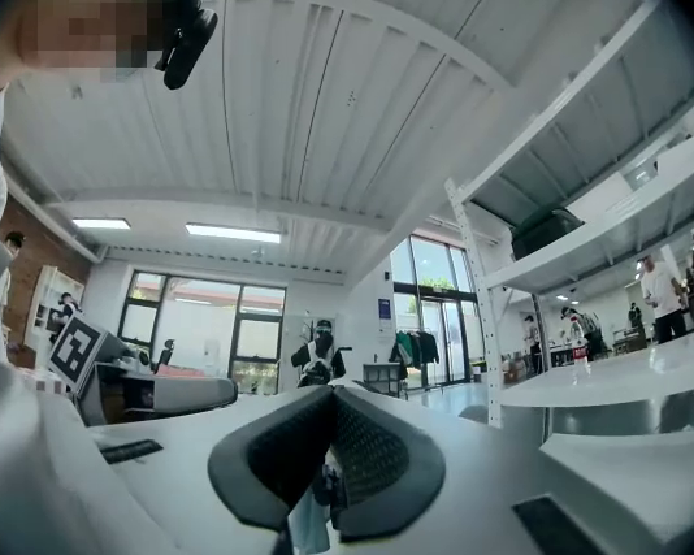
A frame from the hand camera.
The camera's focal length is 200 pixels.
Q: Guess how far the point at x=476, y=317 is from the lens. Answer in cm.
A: 551 cm
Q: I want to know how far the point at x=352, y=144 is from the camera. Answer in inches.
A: 62 in
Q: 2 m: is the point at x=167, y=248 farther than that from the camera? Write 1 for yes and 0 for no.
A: 1
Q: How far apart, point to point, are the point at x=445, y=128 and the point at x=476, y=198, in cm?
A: 108 cm
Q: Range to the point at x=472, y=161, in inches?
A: 55 in
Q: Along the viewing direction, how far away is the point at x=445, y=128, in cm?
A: 138 cm
